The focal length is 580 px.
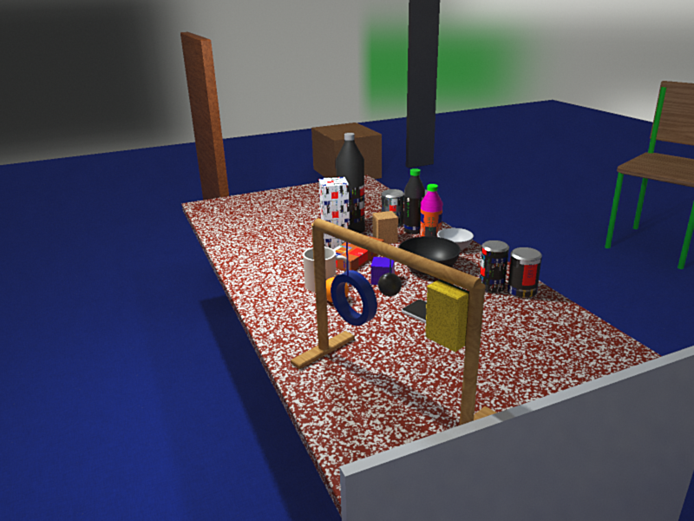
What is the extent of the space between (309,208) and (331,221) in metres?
0.376

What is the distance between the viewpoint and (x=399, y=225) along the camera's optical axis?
1.890 m

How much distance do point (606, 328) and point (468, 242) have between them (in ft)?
1.595

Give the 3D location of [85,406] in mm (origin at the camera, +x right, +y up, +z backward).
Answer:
(-950, -531, -2113)

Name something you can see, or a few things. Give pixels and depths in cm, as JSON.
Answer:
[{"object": "bowl", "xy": [432, 249], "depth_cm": 166.2}, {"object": "bottle", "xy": [413, 202], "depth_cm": 179.6}, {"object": "box", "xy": [334, 206], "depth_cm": 169.6}]

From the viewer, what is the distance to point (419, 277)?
157.1cm

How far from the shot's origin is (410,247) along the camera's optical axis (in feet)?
5.425

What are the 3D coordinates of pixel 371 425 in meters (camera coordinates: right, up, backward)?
(0.045, -0.298, -1.048)

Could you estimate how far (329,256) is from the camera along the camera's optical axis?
60.85 inches

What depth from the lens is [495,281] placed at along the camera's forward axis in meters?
1.461

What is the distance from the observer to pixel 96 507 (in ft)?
5.576

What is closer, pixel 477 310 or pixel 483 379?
pixel 477 310

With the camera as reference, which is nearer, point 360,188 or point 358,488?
point 358,488

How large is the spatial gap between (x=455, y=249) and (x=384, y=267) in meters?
0.232

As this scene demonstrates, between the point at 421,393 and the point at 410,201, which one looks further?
the point at 410,201

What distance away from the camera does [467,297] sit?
0.899 m

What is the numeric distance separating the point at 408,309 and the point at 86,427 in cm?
129.7

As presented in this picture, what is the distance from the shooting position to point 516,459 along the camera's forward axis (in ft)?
3.115
